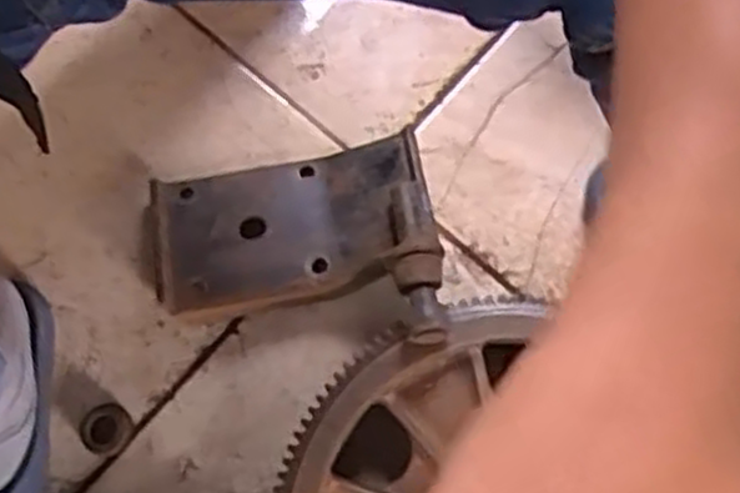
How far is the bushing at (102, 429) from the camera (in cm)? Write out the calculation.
Edge pixels: (125, 409), (85, 448)
Physical size: about 3.9 cm
Size in the image = sqrt((125 - 85)^2 + (448 - 409)^2) = 56 px
Focal length: about 950 px
Distance from the camera = focal length * physical size / size in the image = 950 * 3.9 / 56 = 66.2 cm
